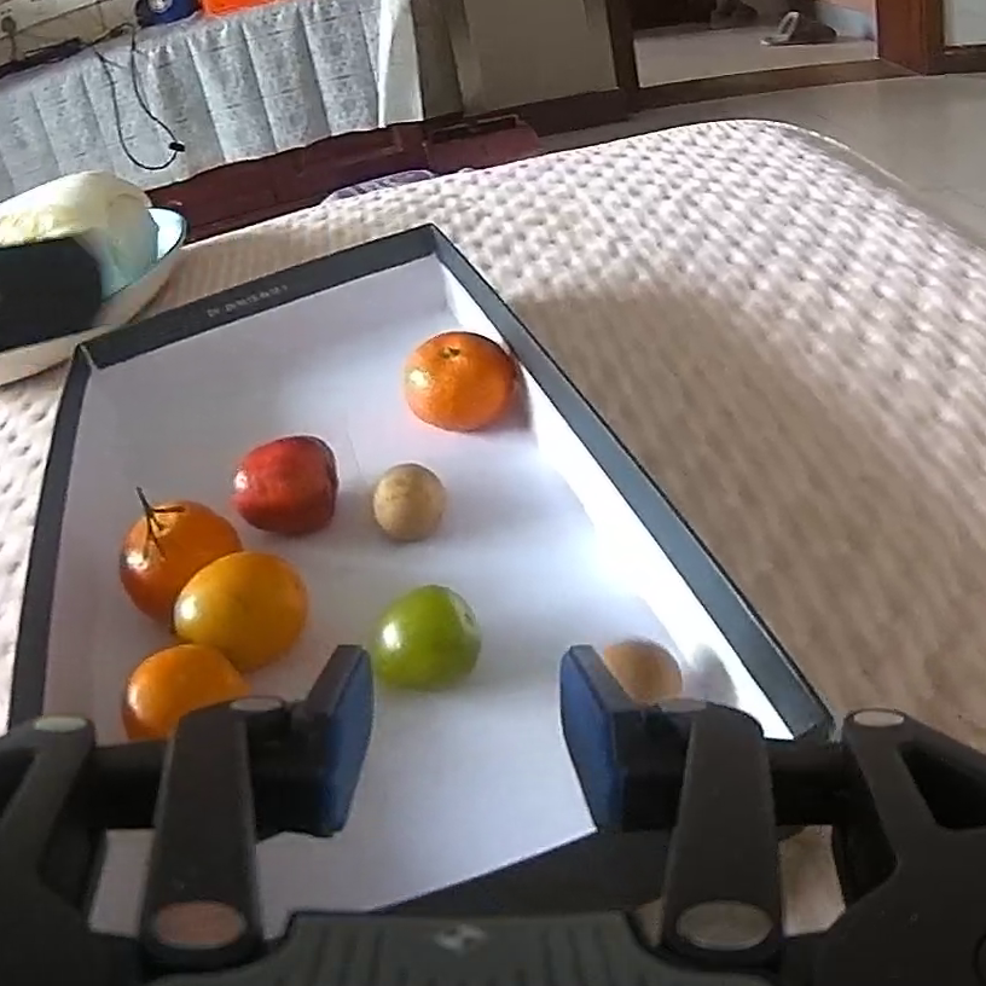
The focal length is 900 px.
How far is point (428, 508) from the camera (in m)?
0.278
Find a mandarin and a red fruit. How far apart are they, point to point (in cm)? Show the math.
Mandarin: pixel (459, 380), depth ≈ 31.4 cm
Red fruit: pixel (288, 486), depth ≈ 28.1 cm
Difference in the image plane ≈ 6.5 cm
Depth difference = 31.4 − 28.1 = 3.3 cm
Distance = √(difference in the image plane² + depth difference²) = √(6.5² + 3.3²) = 7.3 cm
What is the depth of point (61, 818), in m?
0.068
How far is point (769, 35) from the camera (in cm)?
281.2
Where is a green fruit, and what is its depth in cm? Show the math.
Pixel: (427, 637)
Opposite edges: (426, 585), (426, 691)
Size in the image = 691 − 585 = 106 px
True size ≈ 2.8 cm
Depth = focal length × true size ÷ size in the image = 900 × 2.8 ÷ 106 = 23.8 cm
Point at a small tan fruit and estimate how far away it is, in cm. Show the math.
Pixel: (411, 500)
Opposite edges: (404, 465), (415, 541)
Size in the image = √((415 − 404)² + (541 − 465)²) = 77 px
True size ≈ 2.4 cm
Depth = focal length × true size ÷ size in the image = 900 × 2.4 ÷ 77 = 28.1 cm
